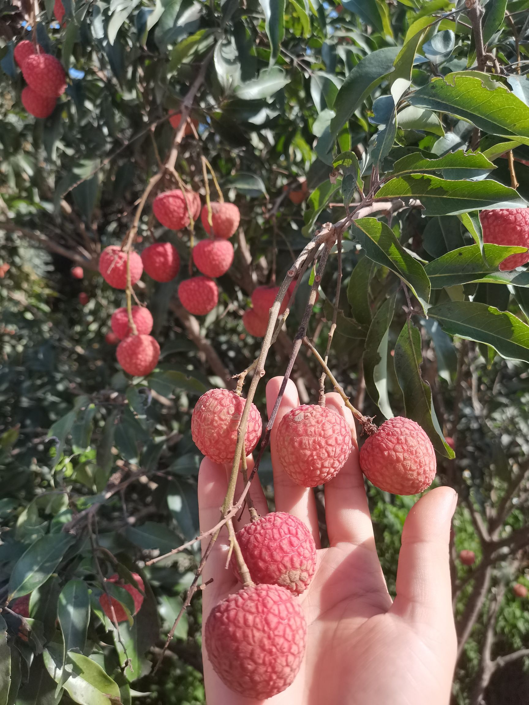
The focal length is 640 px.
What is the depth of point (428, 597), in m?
0.249
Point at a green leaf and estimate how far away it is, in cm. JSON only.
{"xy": [418, 386], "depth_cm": 28.0}
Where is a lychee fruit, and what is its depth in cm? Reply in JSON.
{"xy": [256, 640], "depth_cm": 20.4}
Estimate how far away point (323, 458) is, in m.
0.247
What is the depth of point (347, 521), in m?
0.296
